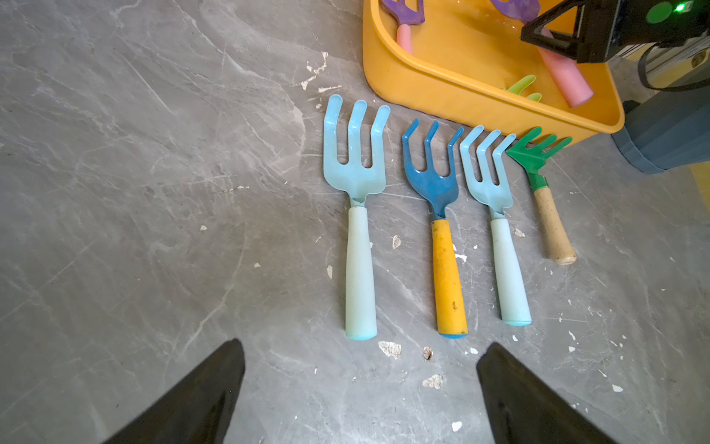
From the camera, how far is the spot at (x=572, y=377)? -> ~265 mm
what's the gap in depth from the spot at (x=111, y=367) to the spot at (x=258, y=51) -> ~102 mm
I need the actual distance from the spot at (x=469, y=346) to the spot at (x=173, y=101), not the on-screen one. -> ~342 mm
